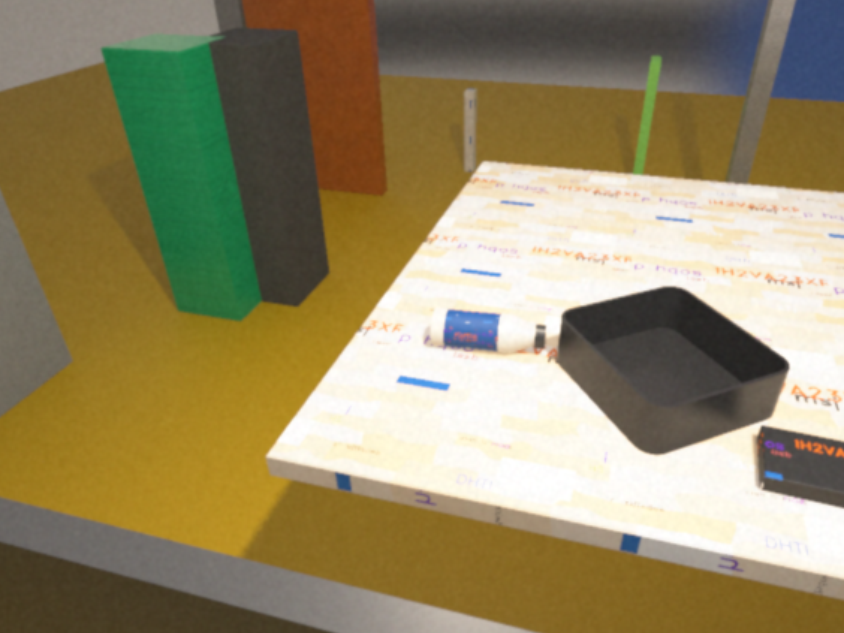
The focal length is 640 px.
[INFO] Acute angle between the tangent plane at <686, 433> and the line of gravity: 0 deg
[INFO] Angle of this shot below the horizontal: 32 deg
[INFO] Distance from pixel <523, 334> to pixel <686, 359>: 7.9 inches
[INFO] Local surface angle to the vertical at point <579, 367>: 0 deg
